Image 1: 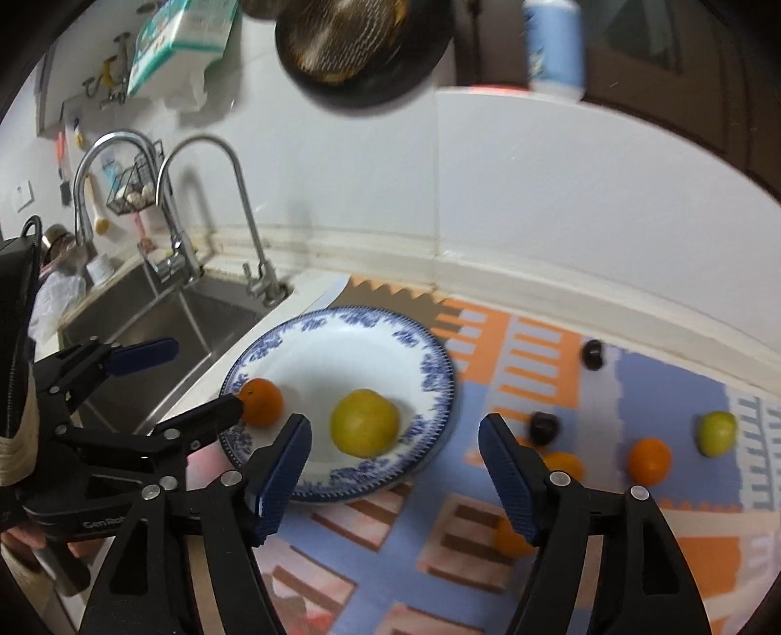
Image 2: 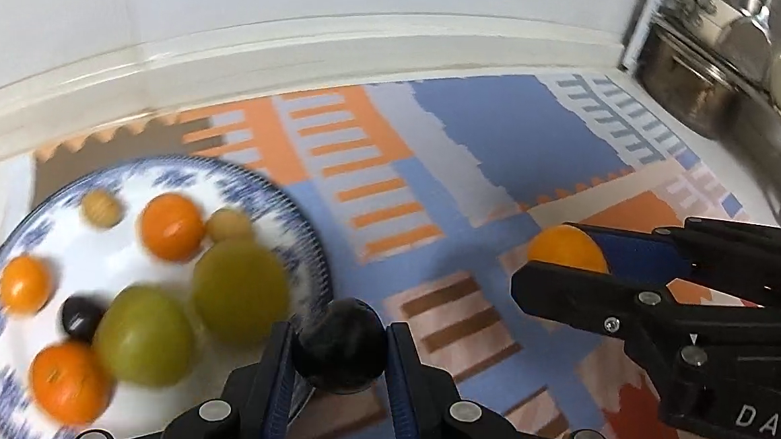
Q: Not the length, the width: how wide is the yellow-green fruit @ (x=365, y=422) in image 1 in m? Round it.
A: Probably around 0.05m.
